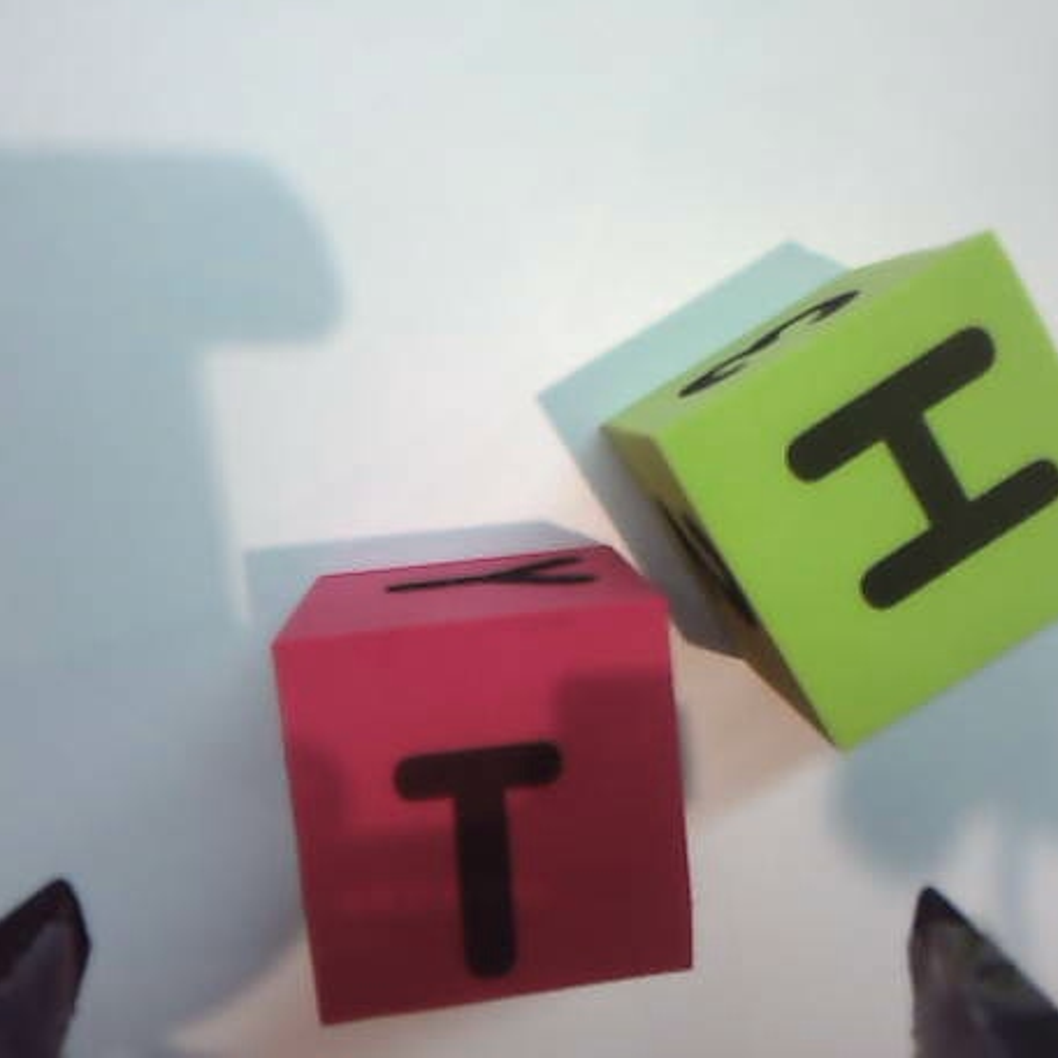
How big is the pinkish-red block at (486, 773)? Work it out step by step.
Real span ≈ 6.3 cm
Endpoints: (462, 563), (512, 994)
Span in pixels = sqrt((512 - 462)^2 + (994 - 563)^2) = 434 px
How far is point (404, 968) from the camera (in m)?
0.14
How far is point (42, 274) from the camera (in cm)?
16.6
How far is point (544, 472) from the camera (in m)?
0.18
